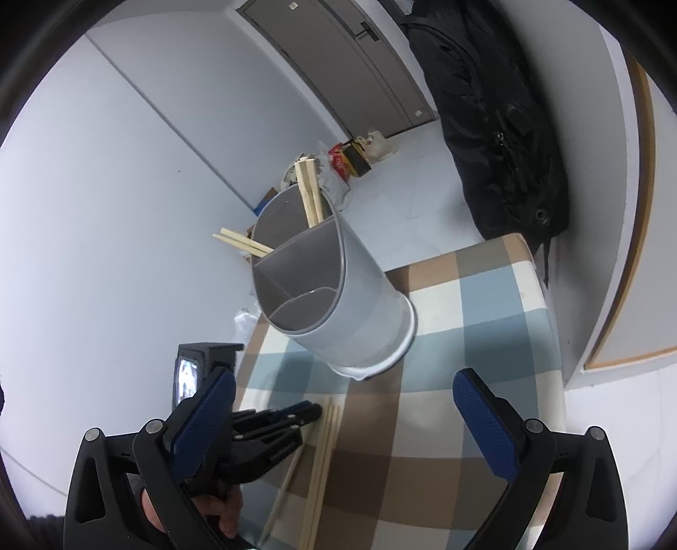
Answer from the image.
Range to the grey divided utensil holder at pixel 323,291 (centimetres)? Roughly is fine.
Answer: It's 21 centimetres away.
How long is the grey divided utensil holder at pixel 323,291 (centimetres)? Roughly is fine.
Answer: Somewhere around 20 centimetres.
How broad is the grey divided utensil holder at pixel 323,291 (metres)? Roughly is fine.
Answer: Somewhere near 0.11 metres.
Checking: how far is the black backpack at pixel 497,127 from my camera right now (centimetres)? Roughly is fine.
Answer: Looks like 21 centimetres.
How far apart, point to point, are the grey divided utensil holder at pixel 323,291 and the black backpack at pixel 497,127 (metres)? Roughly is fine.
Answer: Estimated: 0.26 metres.
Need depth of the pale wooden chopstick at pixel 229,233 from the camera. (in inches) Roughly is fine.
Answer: Roughly 10 inches from the viewpoint.
